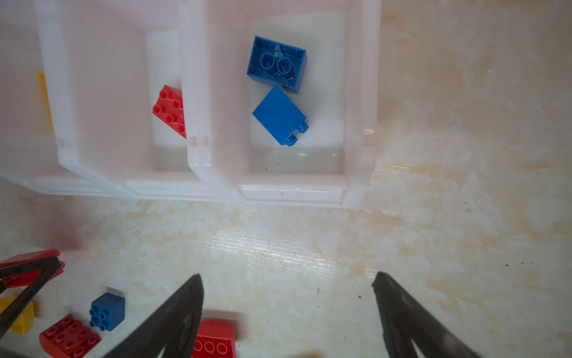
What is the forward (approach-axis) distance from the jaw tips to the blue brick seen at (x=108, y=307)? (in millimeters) Approx. 101 millimeters
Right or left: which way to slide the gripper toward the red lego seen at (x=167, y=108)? Left
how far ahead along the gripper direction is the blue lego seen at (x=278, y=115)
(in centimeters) Approx. 11.6 centimeters
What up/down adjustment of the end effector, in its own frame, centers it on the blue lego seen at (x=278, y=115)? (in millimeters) Up 50 millimeters
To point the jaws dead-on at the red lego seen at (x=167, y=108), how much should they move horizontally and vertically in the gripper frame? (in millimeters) Left 122 millimeters; up 49 millimeters
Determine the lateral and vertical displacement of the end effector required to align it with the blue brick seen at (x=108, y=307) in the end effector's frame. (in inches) Left 9.3 inches; down 7.1 inches
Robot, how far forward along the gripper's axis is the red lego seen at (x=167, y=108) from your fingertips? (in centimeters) Approx. 15.1 centimeters
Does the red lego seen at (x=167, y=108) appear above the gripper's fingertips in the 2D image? Yes
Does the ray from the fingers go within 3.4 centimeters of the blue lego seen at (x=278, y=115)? No
